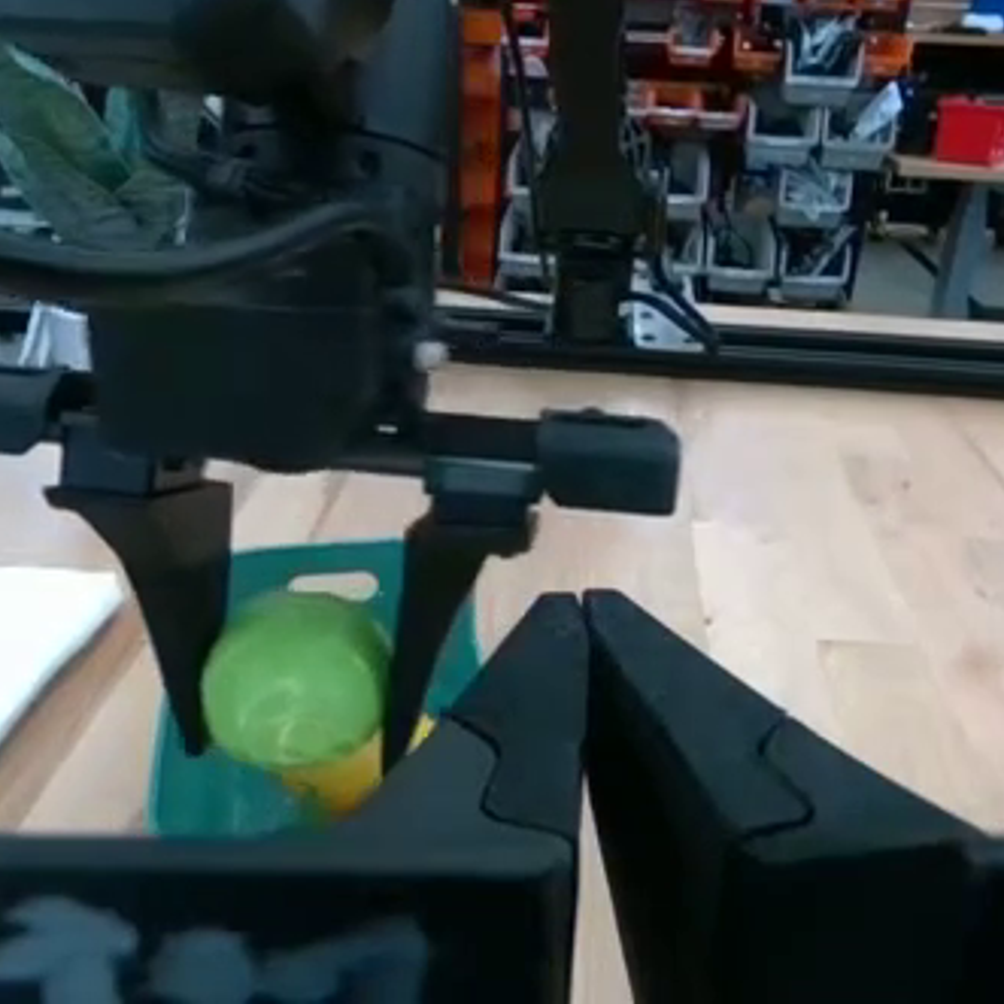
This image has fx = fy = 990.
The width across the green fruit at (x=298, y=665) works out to 5 cm.
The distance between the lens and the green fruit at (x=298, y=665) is 25 cm.
